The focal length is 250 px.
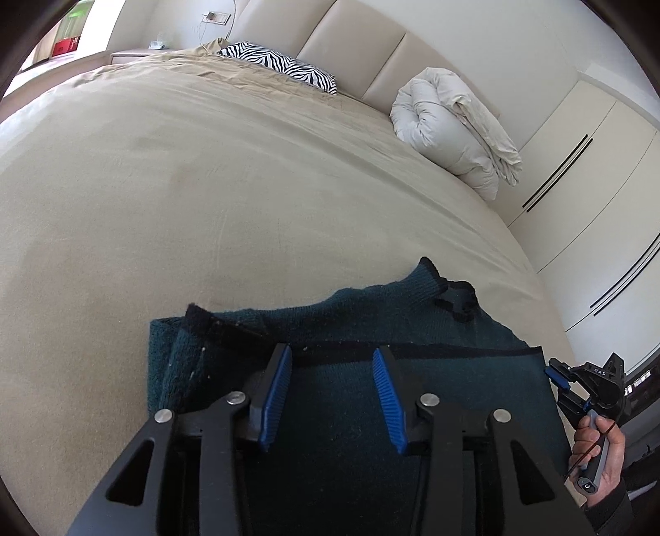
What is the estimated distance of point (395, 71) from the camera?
1035 mm

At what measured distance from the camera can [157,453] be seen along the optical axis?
0.047 meters

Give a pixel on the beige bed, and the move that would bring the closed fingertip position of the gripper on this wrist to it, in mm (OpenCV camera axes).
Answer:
(206, 186), offset (-93, -108, 33)

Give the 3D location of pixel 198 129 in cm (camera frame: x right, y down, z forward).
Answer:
(-14.4, -16.9, 20.9)

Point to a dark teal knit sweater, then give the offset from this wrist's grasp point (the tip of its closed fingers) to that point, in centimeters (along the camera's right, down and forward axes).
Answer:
(350,313), offset (1.3, -1.6, 2.1)

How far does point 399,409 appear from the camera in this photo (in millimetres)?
72

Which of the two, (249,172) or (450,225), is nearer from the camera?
(249,172)

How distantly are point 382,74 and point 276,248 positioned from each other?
1517 millimetres

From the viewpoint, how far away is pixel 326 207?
0.230 metres

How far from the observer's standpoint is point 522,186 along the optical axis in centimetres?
153.4

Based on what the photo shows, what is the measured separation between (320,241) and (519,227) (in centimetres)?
207.3

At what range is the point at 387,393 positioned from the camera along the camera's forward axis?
0.087m

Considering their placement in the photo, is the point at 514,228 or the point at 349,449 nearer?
the point at 349,449

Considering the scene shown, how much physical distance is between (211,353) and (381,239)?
0.645 ft

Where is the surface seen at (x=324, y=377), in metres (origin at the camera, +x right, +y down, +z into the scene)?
(-0.002, 0.045, 0.114)

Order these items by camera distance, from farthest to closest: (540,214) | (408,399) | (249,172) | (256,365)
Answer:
(540,214)
(249,172)
(256,365)
(408,399)

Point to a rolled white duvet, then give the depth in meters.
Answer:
[449, 124], 0.803 meters

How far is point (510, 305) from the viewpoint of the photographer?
370mm

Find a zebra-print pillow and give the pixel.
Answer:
(280, 62)

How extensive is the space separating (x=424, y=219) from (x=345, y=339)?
0.296m

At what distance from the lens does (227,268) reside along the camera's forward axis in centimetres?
13.4
